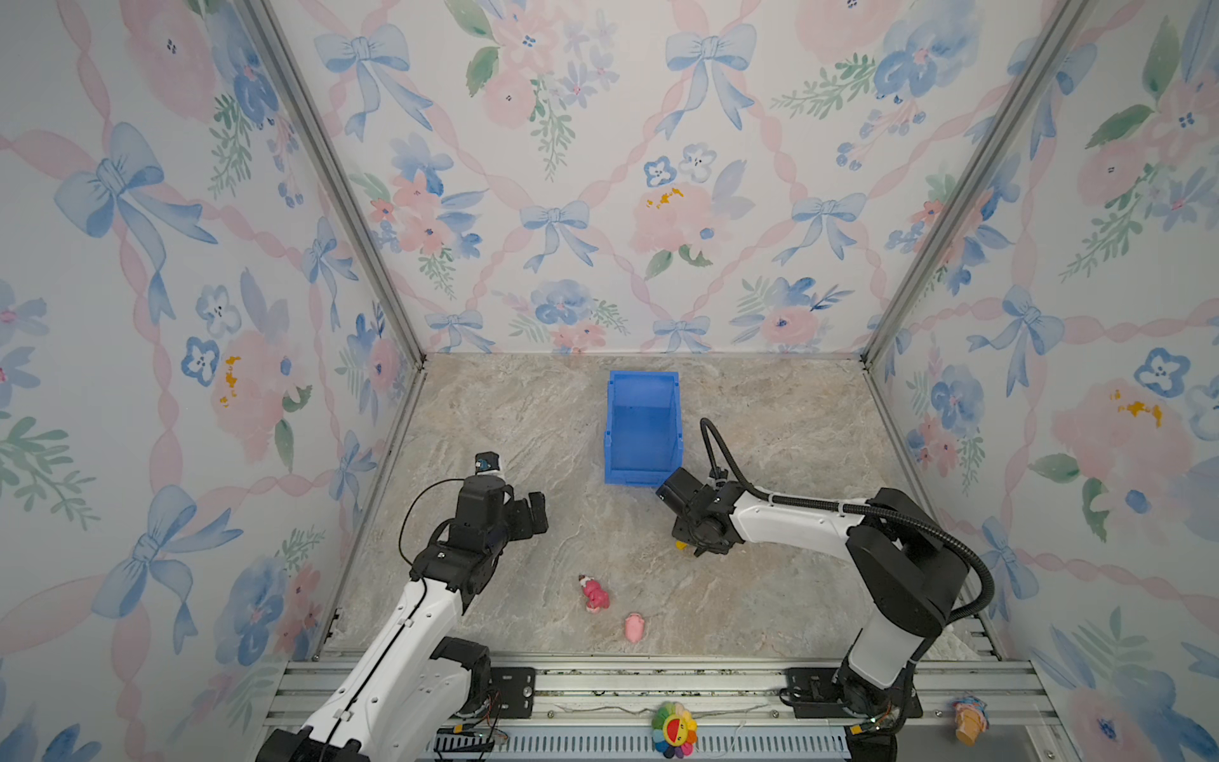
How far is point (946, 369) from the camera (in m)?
0.988
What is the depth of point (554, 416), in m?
1.106
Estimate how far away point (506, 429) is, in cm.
108.7
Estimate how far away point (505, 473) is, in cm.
101.4
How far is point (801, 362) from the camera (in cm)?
121.5
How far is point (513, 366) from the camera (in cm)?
121.0
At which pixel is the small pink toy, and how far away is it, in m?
(635, 626), 0.805 m
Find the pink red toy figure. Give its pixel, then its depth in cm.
(597, 599), 81.9 cm
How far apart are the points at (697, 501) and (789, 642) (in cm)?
31.8
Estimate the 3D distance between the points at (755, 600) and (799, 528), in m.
0.357
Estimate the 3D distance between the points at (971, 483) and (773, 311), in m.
0.542
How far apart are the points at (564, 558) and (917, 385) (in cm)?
86.9
